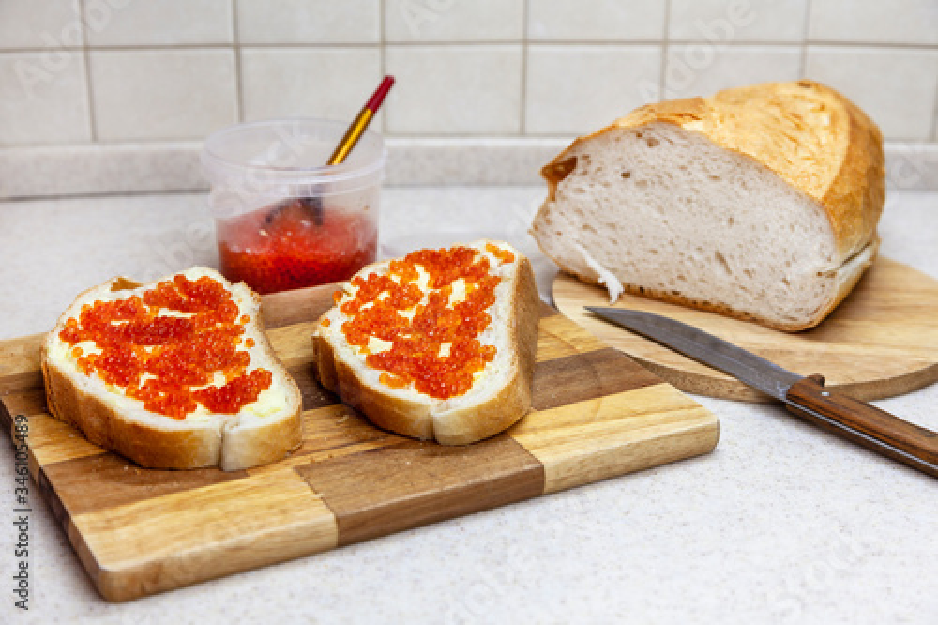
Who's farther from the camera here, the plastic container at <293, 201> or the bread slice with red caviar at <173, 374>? The plastic container.
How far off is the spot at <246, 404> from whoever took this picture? Around 0.633 m.
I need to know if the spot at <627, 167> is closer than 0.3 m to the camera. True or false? False.
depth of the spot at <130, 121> Around 0.926 m.
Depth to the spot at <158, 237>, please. Around 0.892 m.
